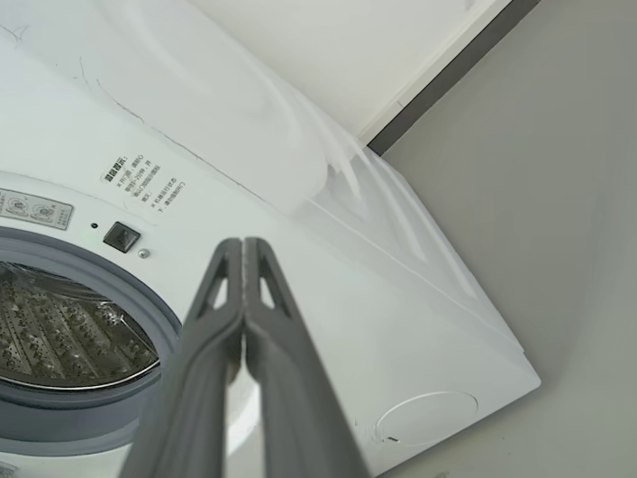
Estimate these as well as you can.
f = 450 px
Of the point at (x=316, y=36) and the point at (x=221, y=118), which has the smaller depth?
The point at (x=221, y=118)

How far is the point at (x=527, y=263) from where the picture was taken? A rough figure will do. Don't use digits.
Twenty-six inches

Please determine whether the point at (x=357, y=231) is closer to the camera than the point at (x=158, y=133).
No

What's the spatial distance between the point at (x=16, y=18) and the point at (x=527, y=263)? A rough figure will do. Don't use digits.
Twenty-five inches

Pick the nearer of the point at (x=16, y=18) and the point at (x=523, y=50).
The point at (x=16, y=18)

Q: distance between the point at (x=523, y=50) and the point at (x=316, y=36)? A rough figure will do. Don't use digits.
Fourteen inches

